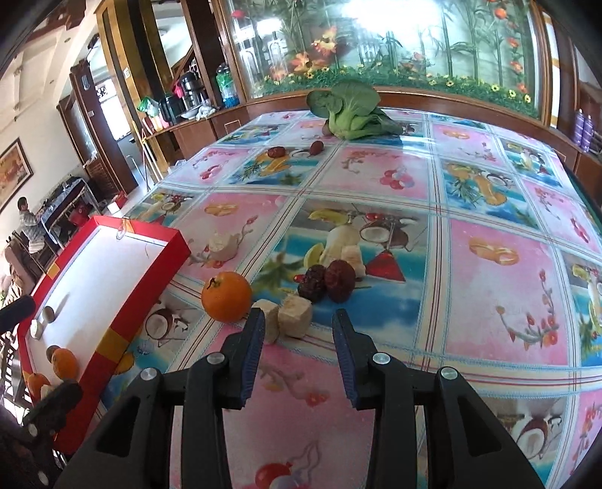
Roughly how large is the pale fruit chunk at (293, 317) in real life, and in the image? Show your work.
True span ≈ 2.4 cm
Endpoints: (287, 335), (302, 297)
Apparent span = sqrt((302 - 287)^2 + (335 - 297)^2) = 41 px
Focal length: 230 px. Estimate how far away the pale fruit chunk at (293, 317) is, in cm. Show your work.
Distance from the camera = focal length * true span / apparent span = 230 * 2.4 / 41 = 13.5 cm
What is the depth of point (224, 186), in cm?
29.9
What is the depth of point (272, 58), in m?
0.969
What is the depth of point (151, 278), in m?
0.169
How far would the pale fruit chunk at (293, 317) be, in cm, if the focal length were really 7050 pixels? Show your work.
Distance from the camera = focal length * true span / apparent span = 7050 * 2.4 / 41 = 412.7 cm
